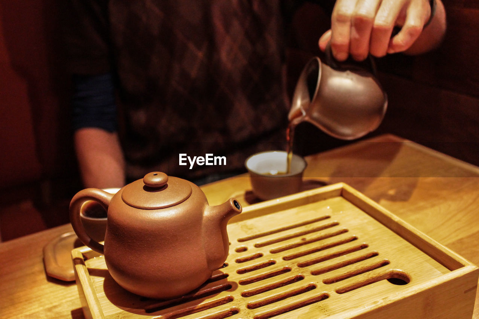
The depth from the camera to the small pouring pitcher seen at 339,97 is 63.8cm.
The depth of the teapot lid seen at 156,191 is 48.9cm.
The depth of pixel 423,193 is 74.1cm.
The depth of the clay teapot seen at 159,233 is 47.4cm.
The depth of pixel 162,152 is 94.4cm.
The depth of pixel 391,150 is 86.6cm.
